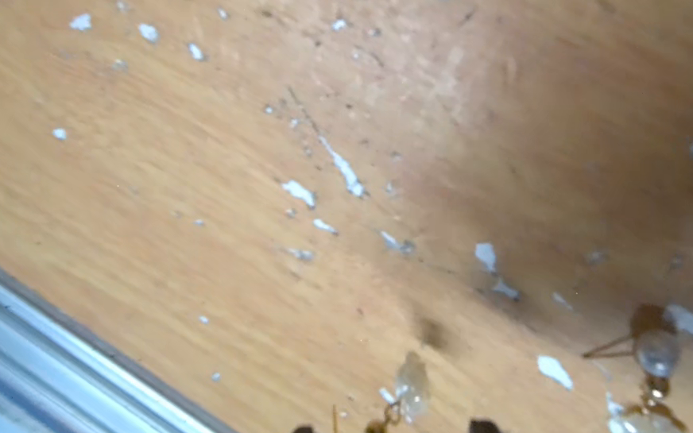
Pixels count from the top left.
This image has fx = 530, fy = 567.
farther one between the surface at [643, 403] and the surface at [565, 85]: surface at [643, 403]
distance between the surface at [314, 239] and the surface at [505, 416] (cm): 6.0
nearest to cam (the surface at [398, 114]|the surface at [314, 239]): surface at [398, 114]
